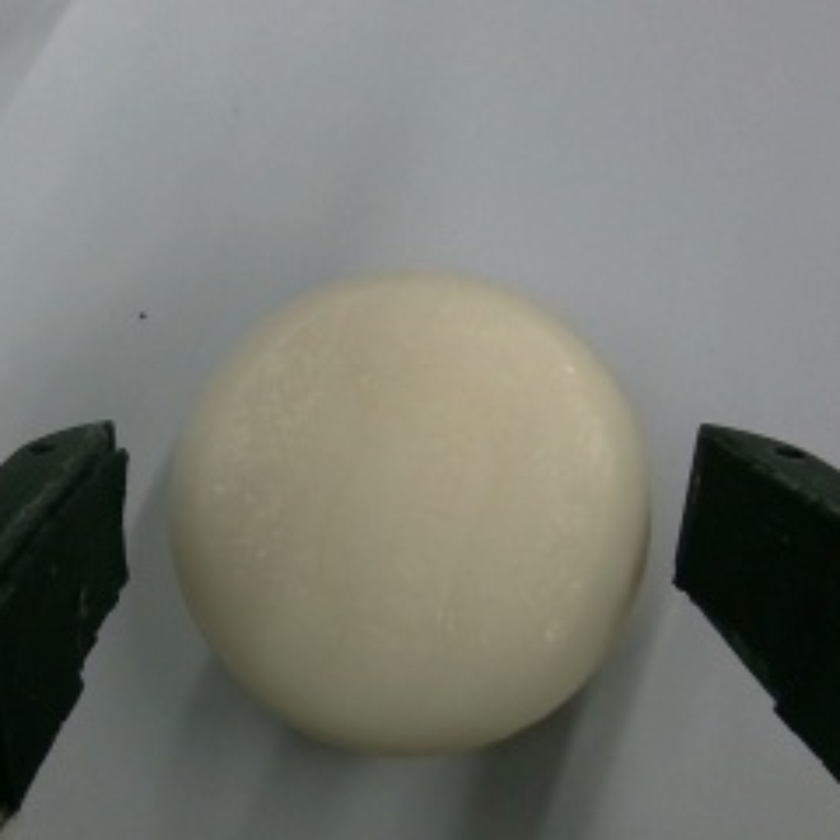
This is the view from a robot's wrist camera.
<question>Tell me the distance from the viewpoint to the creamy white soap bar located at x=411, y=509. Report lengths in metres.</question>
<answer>Approx. 0.095 metres.</answer>
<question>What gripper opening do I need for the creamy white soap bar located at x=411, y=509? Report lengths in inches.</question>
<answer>Approx. 2.4 inches.</answer>
